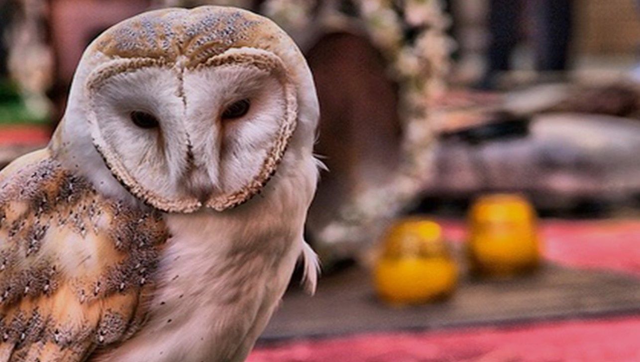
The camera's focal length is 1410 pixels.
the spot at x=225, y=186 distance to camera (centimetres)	57.0
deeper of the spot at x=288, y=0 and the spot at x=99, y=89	spot at x=288, y=0
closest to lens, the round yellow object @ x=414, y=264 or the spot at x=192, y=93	spot at x=192, y=93
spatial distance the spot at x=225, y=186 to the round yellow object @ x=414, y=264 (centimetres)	74.7
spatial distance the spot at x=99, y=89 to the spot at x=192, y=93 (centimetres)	3.9
